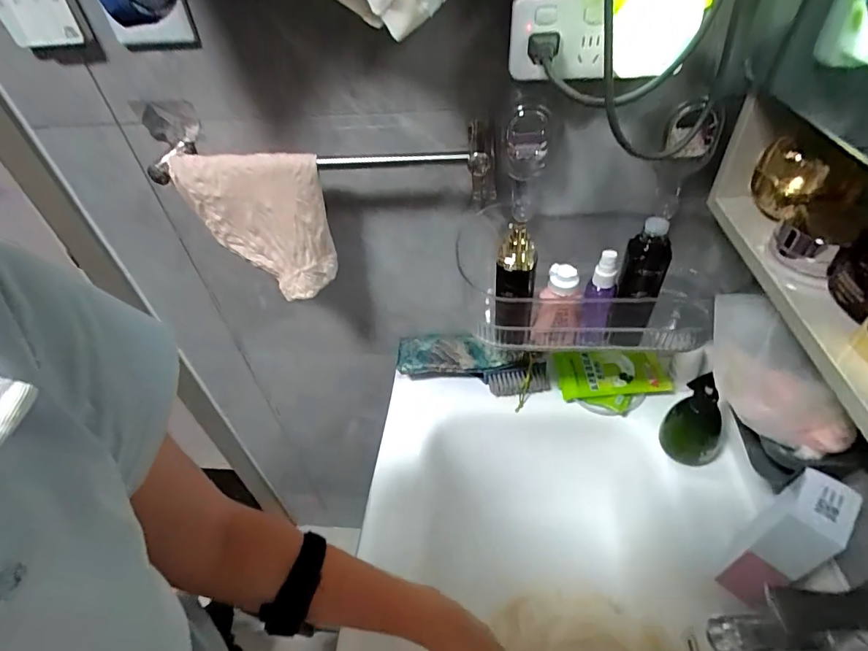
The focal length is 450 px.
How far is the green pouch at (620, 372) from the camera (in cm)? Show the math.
Edge pixels: (555, 379), (667, 370)
Real size ~ 16.8 cm
Apparent size = sqrt((667 - 555)**2 + (379 - 370)**2) = 112 px
Depth = focal length * real size / apparent size = 450 * 16.8 / 112 = 67.5 cm
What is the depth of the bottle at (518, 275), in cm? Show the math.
Edge pixels: (519, 221), (507, 344)
Real size ~ 13.5 cm
Apparent size = sqrt((519 - 507)**2 + (344 - 221)**2) = 124 px
Depth = focal length * real size / apparent size = 450 * 13.5 / 124 = 49.0 cm
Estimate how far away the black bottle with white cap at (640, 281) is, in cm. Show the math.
Edge pixels: (658, 216), (624, 347)
Real size ~ 14.3 cm
Apparent size = sqrt((658 - 624)**2 + (347 - 216)**2) = 135 px
Depth = focal length * real size / apparent size = 450 * 14.3 / 135 = 47.7 cm
